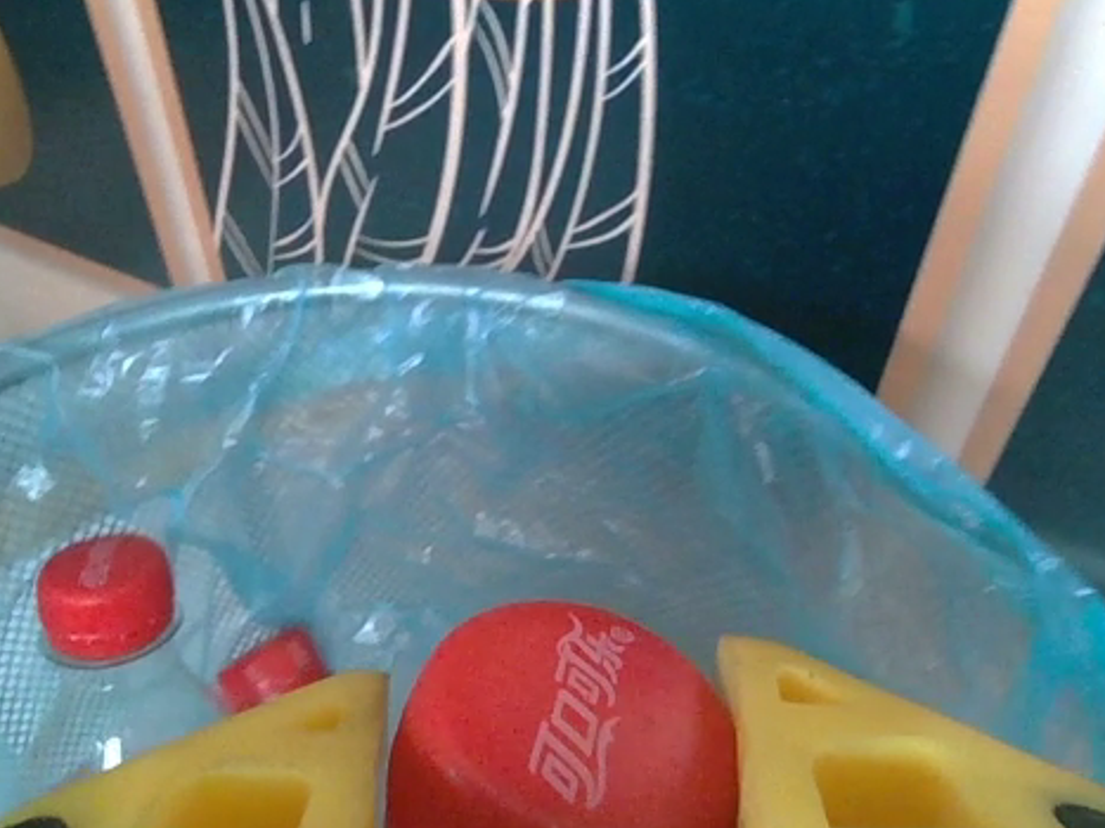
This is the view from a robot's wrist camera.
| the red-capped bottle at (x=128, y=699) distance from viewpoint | 24.1 cm. |
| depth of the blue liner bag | 24.7 cm. |
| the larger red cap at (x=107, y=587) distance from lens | 21.9 cm. |
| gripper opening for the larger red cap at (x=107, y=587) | 3.0 cm. |
